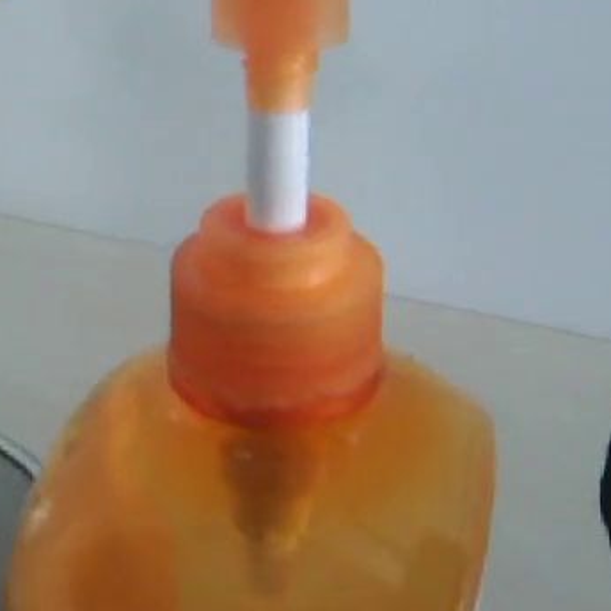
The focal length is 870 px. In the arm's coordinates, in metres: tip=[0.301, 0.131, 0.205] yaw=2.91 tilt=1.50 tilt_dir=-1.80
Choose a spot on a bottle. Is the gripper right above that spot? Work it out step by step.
Bottle: pixel (277, 331)
Going straight down, the gripper lands at: (267, 585)
Offset right in the image ≈ 0.003 m
Offset up in the image ≈ 0.014 m
Image right, in the arm's axes = (cos(yaw), sin(yaw)) = (cos(2.91), sin(2.91)) = (-0.973, 0.230)
Image up, in the arm's axes = (-sin(yaw), cos(yaw)) = (-0.230, -0.973)
Move = offset right × image right + offset up × image up = 0.003 × (-0.973, 0.230) + 0.014 × (-0.230, -0.973) = (-0.006, -0.013) m
Target = tip + move = (0.301, 0.131) + (-0.006, -0.013) = (0.295, 0.118) m
Distance to move = √((-0.006)² + (-0.013)²) = 0.014 m
Lined up (within 0.02 m)? 0.014 < 0.02, so yes
